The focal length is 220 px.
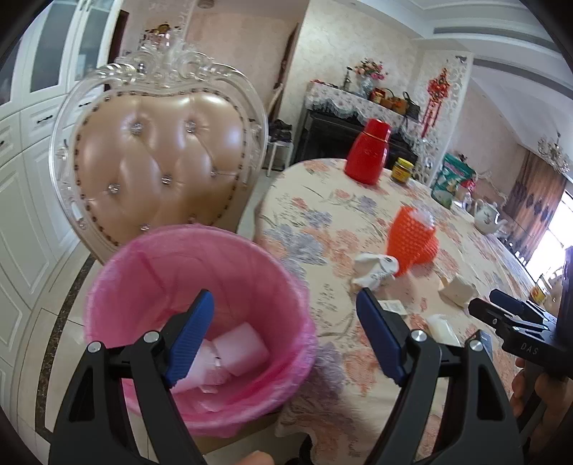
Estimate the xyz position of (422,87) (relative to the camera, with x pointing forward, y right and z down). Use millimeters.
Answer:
(2139, 1928, -2083)

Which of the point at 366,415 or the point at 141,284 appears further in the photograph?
the point at 141,284

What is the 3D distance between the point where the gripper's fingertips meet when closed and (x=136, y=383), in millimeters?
97

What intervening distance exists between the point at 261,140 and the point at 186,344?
22.16 inches

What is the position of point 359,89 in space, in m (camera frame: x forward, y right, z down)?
(2.248, 0.946, -1.850)

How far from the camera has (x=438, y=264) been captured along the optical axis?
1.438 feet

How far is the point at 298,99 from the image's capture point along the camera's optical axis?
2364mm

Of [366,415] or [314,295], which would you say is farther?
[314,295]

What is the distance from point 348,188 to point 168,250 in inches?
21.85

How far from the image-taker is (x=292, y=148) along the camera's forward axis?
2506 millimetres

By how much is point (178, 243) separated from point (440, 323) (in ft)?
1.317

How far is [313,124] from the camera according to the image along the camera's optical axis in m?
2.135

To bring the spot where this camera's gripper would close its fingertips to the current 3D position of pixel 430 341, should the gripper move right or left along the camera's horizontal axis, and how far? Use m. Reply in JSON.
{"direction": "right", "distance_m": 0.059}

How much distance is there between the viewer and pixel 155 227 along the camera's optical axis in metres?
0.463

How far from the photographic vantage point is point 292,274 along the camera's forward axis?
31.8 centimetres

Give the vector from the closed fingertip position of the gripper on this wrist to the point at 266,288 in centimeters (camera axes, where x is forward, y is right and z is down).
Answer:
(15.3, -2.4, 3.4)

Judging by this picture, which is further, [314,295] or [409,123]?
[409,123]

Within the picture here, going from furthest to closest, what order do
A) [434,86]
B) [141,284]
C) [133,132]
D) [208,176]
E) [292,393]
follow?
[434,86] → [208,176] → [133,132] → [141,284] → [292,393]

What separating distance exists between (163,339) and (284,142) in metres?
2.562

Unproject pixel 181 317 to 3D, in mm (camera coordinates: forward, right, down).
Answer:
(87, -47, 37)

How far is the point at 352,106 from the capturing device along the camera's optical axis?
217.5cm

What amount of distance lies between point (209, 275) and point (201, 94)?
0.410 meters

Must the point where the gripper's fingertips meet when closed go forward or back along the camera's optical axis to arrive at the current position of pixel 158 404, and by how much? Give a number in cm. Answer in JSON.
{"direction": "back", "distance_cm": 8.8}

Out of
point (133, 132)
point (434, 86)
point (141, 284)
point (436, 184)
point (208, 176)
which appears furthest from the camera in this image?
point (434, 86)

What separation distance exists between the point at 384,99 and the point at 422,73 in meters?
0.962

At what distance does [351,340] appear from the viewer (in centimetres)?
24.5

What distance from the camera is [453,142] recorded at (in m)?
2.869
